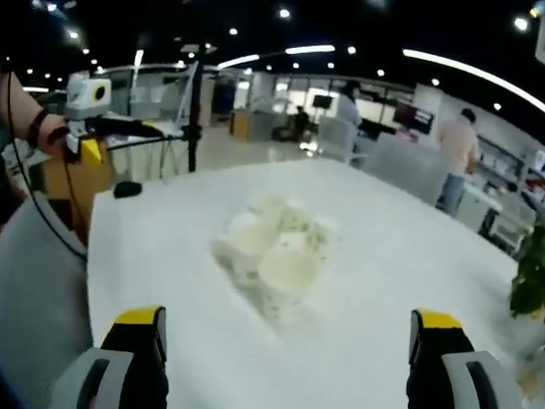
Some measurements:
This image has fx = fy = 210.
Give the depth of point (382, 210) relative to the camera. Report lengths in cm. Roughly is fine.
Approximately 66 centimeters
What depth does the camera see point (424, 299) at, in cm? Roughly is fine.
Approximately 31 centimeters
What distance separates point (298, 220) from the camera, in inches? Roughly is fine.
Approximately 15 inches
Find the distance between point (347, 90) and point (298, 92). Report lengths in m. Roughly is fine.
Approximately 3.62 meters
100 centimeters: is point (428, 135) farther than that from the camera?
Yes
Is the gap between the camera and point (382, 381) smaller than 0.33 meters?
Yes
